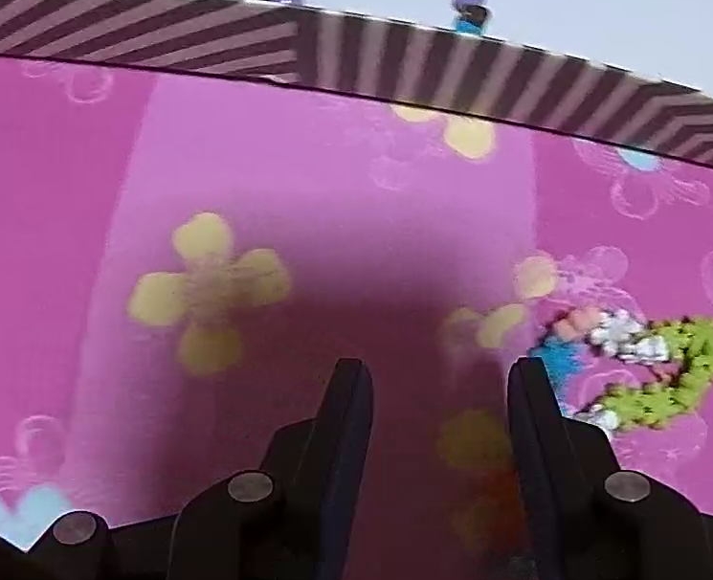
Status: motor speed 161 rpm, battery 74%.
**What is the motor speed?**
The motor speed is 161 rpm.

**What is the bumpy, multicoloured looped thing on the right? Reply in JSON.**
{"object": "string of small colourful beads or pieces"}

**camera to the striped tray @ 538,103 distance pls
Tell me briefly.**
The striped tray @ 538,103 sits about 15.0 cm away.

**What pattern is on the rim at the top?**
The rim has alternating dark and light stripes.

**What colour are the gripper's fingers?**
The gripper's fingers are black.

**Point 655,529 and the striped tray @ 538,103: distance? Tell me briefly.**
It comes to 11.9 cm.

